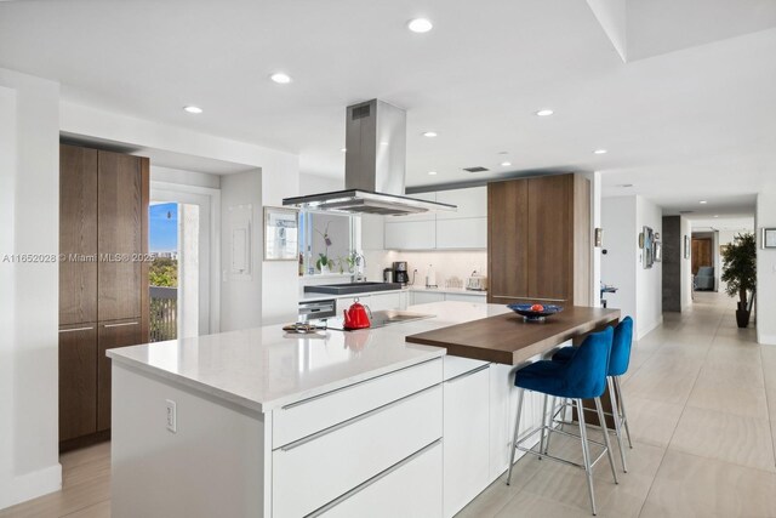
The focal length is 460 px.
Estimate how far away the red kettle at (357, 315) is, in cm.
293.8
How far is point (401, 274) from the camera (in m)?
7.059
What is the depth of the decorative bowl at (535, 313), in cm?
320.7
